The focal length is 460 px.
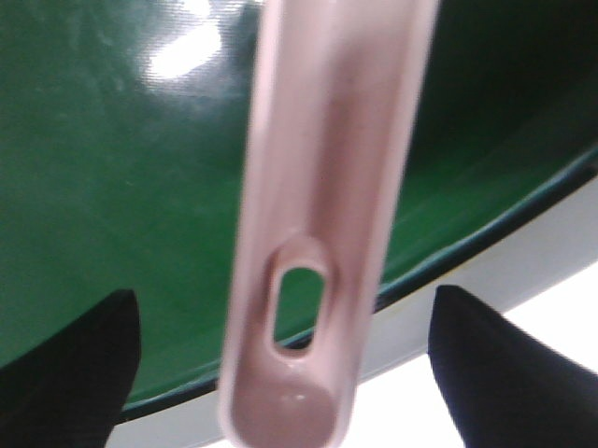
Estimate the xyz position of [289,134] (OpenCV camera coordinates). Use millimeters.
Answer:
(1, -17, 110)

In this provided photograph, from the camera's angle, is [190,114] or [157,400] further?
[157,400]

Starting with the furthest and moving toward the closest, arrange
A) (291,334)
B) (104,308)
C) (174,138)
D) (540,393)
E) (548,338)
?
1. (291,334)
2. (174,138)
3. (548,338)
4. (104,308)
5. (540,393)

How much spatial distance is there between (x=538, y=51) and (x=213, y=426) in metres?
0.21

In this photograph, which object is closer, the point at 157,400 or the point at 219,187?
the point at 219,187

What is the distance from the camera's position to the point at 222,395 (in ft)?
0.36

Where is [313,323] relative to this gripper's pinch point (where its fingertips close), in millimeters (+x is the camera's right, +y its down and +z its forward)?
(13, 26, 102)

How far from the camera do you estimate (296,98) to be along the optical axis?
11.7 centimetres

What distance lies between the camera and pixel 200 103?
17.3 centimetres

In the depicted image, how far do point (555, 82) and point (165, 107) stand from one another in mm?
136

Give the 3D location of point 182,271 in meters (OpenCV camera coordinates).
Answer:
(-0.049, 0.031, 0.220)

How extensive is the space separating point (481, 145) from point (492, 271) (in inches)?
1.80

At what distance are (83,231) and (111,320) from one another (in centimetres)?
12.7

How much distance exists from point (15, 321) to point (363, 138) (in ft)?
0.75

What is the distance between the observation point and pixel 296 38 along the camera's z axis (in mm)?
116

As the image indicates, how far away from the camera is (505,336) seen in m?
0.09

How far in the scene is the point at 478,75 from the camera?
0.15m

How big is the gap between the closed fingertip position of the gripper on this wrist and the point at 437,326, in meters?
0.04

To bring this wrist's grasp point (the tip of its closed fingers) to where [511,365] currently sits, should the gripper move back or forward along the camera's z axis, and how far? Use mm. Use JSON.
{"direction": "back", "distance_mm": 35}

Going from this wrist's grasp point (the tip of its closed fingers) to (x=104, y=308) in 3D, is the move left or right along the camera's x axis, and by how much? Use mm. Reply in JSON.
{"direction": "left", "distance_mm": 41}

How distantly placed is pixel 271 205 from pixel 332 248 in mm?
17

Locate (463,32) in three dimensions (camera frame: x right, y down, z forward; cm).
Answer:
(5.6, -5.5, 14.7)

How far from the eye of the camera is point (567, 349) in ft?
0.51

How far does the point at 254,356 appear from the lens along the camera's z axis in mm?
111

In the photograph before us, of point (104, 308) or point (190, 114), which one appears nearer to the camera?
point (104, 308)

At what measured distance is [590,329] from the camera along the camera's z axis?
5.96 inches

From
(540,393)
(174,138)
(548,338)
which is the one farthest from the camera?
(174,138)
